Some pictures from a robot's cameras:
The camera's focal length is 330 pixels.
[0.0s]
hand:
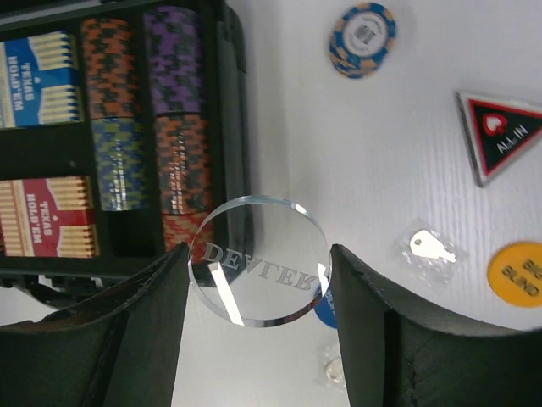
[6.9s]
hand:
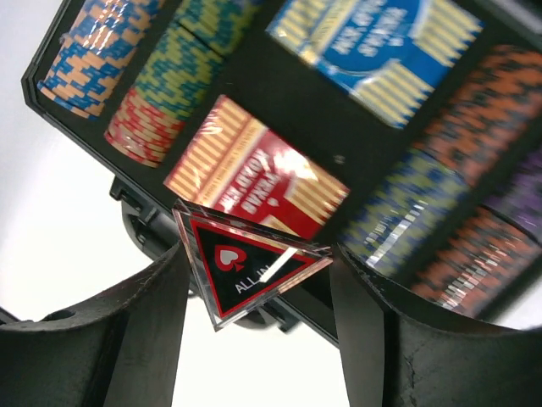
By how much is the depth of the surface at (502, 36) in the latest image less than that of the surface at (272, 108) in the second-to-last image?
3.9 inches
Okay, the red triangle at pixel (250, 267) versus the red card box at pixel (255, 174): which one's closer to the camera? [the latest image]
the red triangle
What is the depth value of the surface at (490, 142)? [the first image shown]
approx. 9.1 inches
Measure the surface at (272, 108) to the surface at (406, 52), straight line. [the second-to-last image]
approx. 4.2 inches
